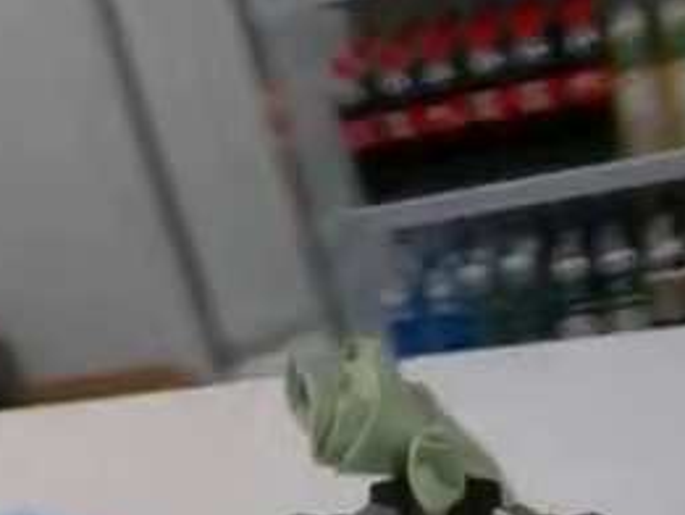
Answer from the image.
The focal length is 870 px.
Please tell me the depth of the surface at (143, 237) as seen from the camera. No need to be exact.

226 cm.

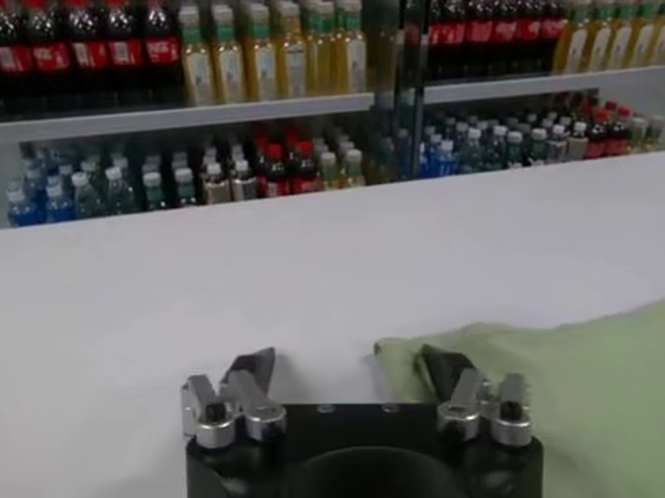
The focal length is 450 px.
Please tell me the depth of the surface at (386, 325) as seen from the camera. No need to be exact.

26 cm.

